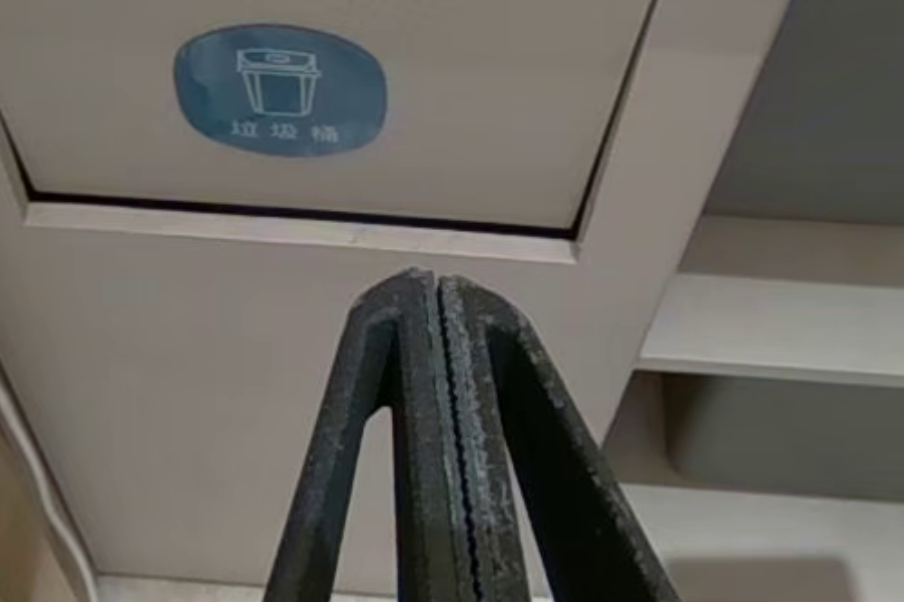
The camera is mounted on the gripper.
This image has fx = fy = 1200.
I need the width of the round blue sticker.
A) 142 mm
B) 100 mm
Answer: B) 100 mm
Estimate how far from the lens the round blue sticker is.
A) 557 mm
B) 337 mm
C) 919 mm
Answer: A) 557 mm
